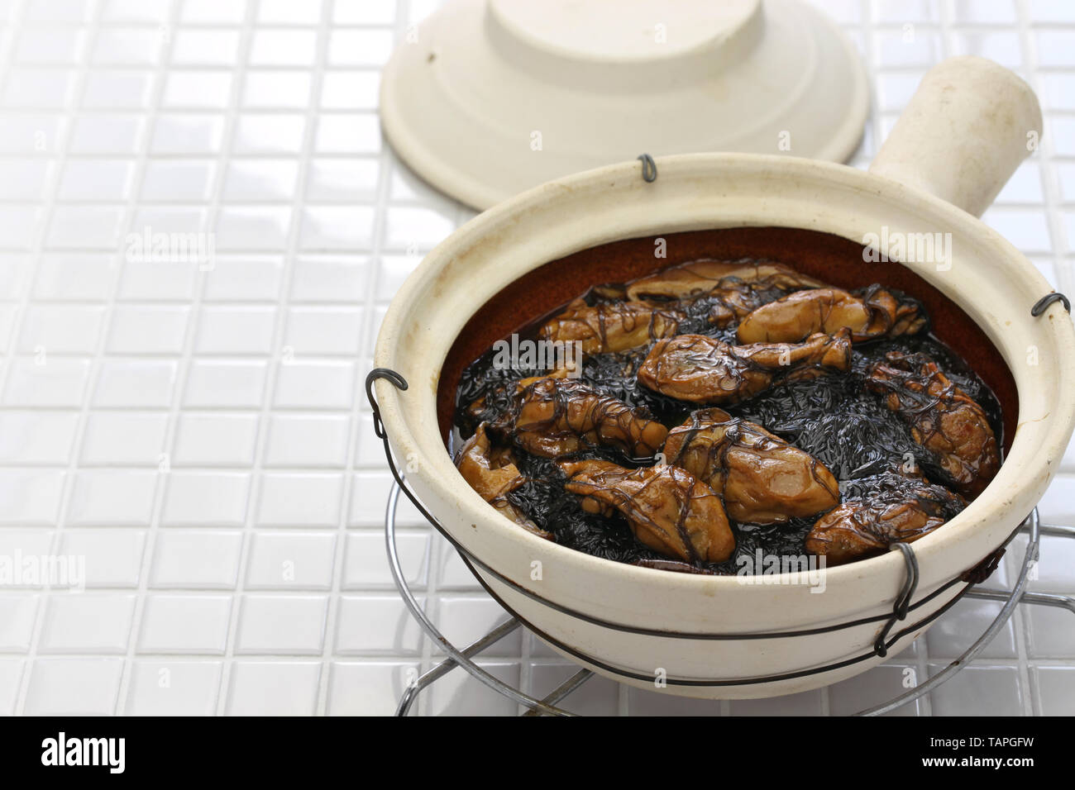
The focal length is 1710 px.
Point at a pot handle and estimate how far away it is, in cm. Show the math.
Pixel: (962, 133)
Endpoints: (900, 181), (1027, 84)
Size in pixels = sqrt((1027 - 900)^2 + (181 - 84)^2) = 160 px
Actual size ≈ 5.1 cm
Distance from the camera = focal length * actual size / size in pixels = 1710 * 5.1 / 160 = 54.5 cm
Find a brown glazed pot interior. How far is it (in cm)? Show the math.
Pixel: (716, 245)
Endpoints: (488, 301), (974, 322)
Size in pixels = sqrt((974 - 488)^2 + (322 - 301)^2) = 486 px
Actual size ≈ 14.9 cm
Distance from the camera = focal length * actual size / size in pixels = 1710 * 14.9 / 486 = 52.4 cm
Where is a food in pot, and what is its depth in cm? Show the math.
Pixel: (747, 461)
Endpoints: (455, 422), (996, 418)
Size in pixels = sqrt((996 - 455)^2 + (422 - 418)^2) = 541 px
Actual size ≈ 15.3 cm
Distance from the camera = focal length * actual size / size in pixels = 1710 * 15.3 / 541 = 48.4 cm
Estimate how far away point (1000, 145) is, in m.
0.551
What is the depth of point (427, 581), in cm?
56.5
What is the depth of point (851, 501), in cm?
46.0
